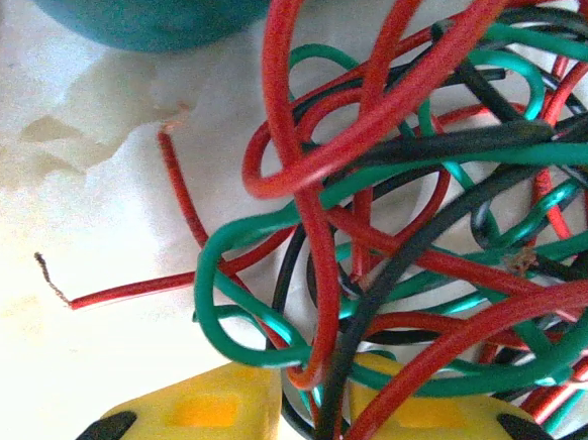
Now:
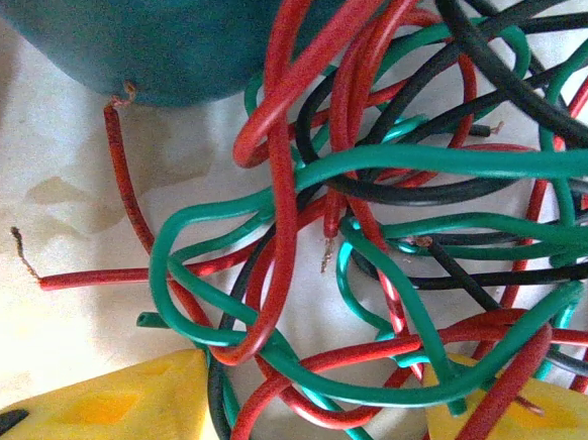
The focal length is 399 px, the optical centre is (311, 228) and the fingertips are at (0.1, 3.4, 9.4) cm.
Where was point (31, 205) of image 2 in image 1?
[26, 143]
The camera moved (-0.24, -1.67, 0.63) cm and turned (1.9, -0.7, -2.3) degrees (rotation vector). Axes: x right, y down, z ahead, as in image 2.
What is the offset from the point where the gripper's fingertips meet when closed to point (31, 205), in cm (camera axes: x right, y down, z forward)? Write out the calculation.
Same point in image 1: (26, 143)
Lens distortion: small
Corrected for the turn = (26, 143) rotated by (-1.9, 0.7, 2.3) degrees = (39, 146)
Shift in y = 146 - 205 = -59 px
Pixels from centre = 146 - 228 = -82 px
Depth = (focal length * move down - pixels from centre * move ahead) / shift = (399 * (-1.67) - (-82) * 0.63) / (-59) = (-666.33 - (-51.66)) / (-59) = -614.67 / (-59) = 10.4 cm
Right of the camera = (x - centre x) * depth / focal length = (31 - 311) * 10.4 / 399 = -7.3 cm
Down from the camera = (y - centre y) * depth / focal length = (205 - 228) * 10.4 / 399 = -0.6 cm
From the fingertips = (right, down, depth) - fingertips = (-7.3, -0.6, 10.4) - (0.1, 3.4, 9.4) = (-7.4, -4.0, 1.0) cm
Would the fingertips close on that exact spot? no
